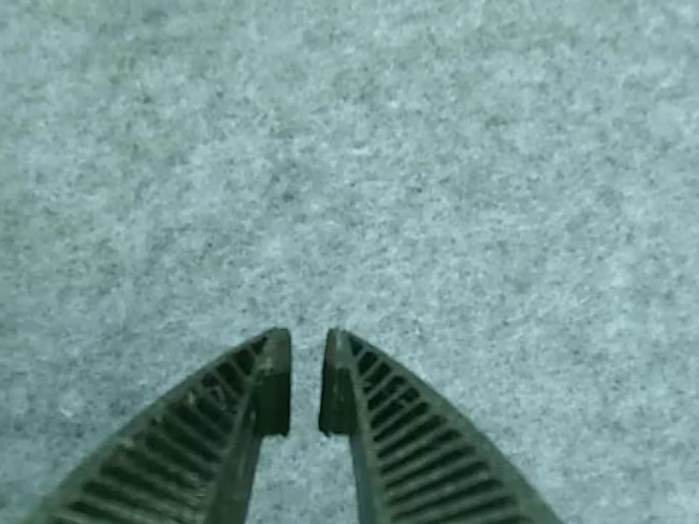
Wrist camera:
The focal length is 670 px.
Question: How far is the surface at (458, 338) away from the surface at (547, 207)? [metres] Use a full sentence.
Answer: The direct distance between the surface at (458, 338) and the surface at (547, 207) works out to 0.054 metres.

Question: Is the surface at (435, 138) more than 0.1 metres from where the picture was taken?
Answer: Yes.

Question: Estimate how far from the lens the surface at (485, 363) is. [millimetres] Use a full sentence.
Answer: From the viewpoint of this photo, the surface at (485, 363) is 224 millimetres away.

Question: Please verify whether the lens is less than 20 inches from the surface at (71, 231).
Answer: Yes.

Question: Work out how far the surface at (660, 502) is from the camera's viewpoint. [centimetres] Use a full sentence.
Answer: From the viewpoint of this photo, the surface at (660, 502) is 22.4 centimetres away.

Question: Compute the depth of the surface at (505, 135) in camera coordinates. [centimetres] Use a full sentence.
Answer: The surface at (505, 135) is at a depth of 23.1 centimetres.

